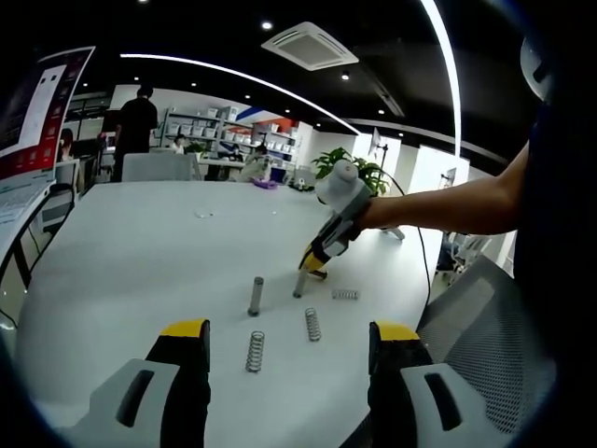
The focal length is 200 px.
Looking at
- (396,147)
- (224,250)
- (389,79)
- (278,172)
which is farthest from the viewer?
(278,172)

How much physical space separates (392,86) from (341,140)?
3.340 m

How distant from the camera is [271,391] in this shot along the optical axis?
149 millimetres

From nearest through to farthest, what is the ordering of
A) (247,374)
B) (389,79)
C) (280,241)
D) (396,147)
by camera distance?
(247,374), (280,241), (389,79), (396,147)

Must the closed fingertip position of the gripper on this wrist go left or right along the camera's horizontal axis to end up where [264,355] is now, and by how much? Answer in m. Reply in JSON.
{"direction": "left", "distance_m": 0.037}

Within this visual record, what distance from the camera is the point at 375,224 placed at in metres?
0.292

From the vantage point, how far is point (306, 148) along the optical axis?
665.3 cm

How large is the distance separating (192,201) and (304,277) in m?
0.593

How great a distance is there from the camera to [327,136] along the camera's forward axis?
642.3cm

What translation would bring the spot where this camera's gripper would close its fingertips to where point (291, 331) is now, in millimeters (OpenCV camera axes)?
(-6, 73, 123)

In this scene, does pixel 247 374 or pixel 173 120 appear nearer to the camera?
pixel 247 374

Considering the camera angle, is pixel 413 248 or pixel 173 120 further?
pixel 173 120

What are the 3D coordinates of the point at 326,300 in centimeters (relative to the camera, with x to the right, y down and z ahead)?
(5.8, 11.6, 32.2)

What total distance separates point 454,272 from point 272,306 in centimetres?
367.2

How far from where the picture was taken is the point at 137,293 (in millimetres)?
210

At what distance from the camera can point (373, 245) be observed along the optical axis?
2.192ft

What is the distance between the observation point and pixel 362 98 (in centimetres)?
389.7

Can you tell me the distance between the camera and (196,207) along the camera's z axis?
0.624m

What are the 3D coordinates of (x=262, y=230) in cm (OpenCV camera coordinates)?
(-8.9, -0.7, 56.3)

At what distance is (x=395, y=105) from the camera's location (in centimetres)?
354.3

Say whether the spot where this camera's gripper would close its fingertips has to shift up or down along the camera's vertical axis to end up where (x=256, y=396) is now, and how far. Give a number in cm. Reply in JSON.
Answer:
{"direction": "down", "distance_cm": 10.1}

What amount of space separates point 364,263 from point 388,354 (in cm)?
45.1

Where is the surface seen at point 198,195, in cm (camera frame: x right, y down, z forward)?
(-41.7, -16.2, 78.4)

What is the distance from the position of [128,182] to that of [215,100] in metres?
5.676

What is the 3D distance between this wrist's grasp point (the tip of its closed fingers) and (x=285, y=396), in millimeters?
110

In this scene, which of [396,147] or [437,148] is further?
[396,147]

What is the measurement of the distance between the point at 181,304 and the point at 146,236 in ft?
0.787
